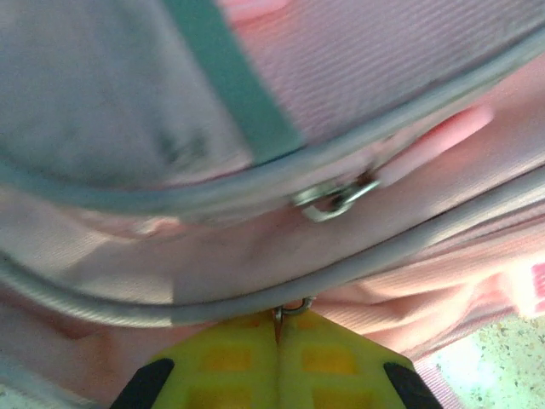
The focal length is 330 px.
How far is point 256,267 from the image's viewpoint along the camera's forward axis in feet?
0.25

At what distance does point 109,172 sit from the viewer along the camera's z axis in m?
0.07

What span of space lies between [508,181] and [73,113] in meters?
0.09

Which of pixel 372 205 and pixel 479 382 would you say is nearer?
pixel 372 205

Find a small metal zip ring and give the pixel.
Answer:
[295, 305]

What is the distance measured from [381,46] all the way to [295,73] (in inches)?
0.67

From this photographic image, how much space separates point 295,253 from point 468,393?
6.47 inches

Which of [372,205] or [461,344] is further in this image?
[461,344]

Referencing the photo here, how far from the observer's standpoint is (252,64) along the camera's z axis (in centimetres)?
6.5

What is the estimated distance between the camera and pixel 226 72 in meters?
0.07

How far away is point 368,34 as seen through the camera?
0.06m

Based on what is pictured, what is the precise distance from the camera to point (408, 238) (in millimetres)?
72

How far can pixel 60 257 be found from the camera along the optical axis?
0.07 meters

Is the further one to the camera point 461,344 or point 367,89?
point 461,344

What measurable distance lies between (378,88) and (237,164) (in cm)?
3.0

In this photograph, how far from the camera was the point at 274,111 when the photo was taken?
0.211 feet

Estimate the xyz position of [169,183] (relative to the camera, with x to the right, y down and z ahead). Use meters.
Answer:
(-0.020, -0.004, 0.065)

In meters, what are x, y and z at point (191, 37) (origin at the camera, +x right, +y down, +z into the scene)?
(-0.016, -0.033, 0.065)
